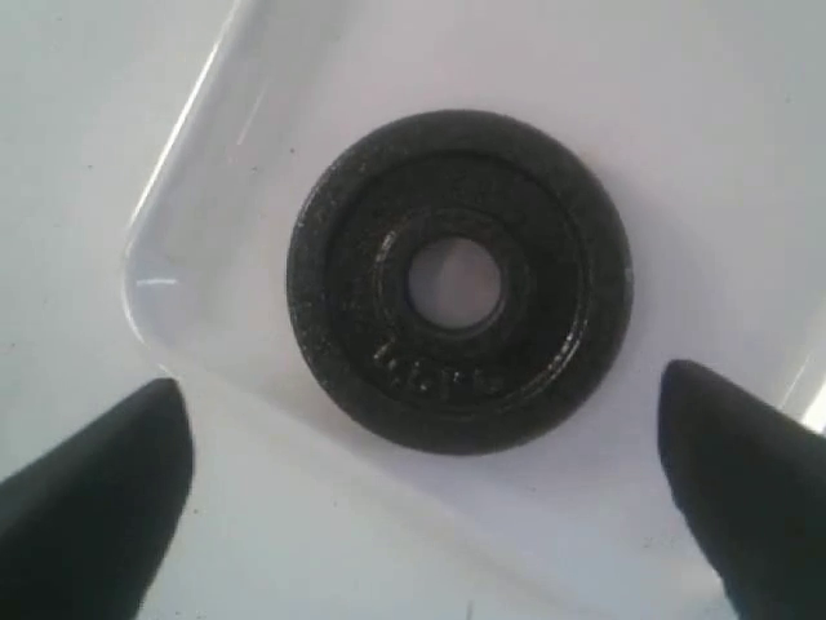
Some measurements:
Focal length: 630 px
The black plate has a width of 0.091 m.
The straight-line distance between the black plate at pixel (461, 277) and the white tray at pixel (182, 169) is 0.086 m.
